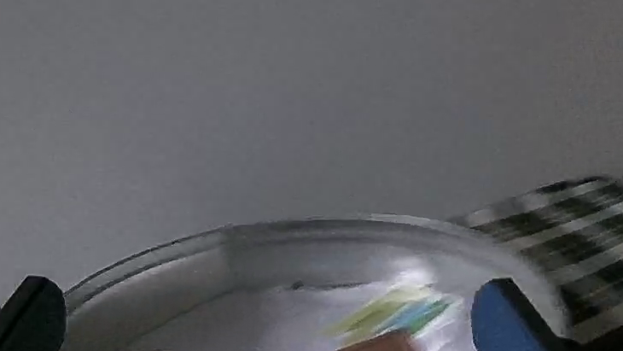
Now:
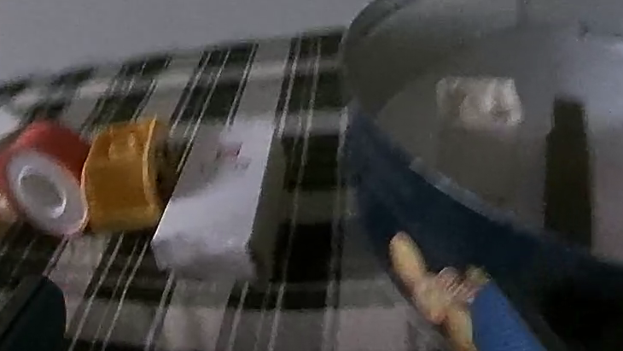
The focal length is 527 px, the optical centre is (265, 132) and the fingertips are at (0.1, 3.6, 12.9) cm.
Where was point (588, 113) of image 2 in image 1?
out of view
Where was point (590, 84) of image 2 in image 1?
[286, 336]
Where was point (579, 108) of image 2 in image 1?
out of view
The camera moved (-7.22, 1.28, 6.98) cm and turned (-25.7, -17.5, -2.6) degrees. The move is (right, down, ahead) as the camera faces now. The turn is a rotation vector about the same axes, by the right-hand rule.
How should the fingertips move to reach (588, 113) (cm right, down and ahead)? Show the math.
Match in image 1: out of view, so can't triangulate
Depth by eye ≈ 23.7 cm
Right of the camera ≈ 16.8 cm
Down from the camera ≈ -1.0 cm
From the fingertips = (right, down, depth) - fingertips = (16.8, -1.0, 23.7) - (0.1, 3.6, 12.9) = (16.7, -4.6, 10.8) cm
Between the fingers? no
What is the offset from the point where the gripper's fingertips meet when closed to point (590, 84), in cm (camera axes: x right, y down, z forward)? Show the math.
Match in image 1: (286, 336)
Lens distortion: too large to triangulate
Depth by eye ≈ 25.5 cm
Right of the camera ≈ 18.3 cm
Down from the camera ≈ -2.7 cm
From the fingertips = (right, down, depth) - fingertips = (18.3, -2.7, 25.5) - (0.1, 3.6, 12.9) = (18.2, -6.3, 12.6) cm
Between the fingers? no
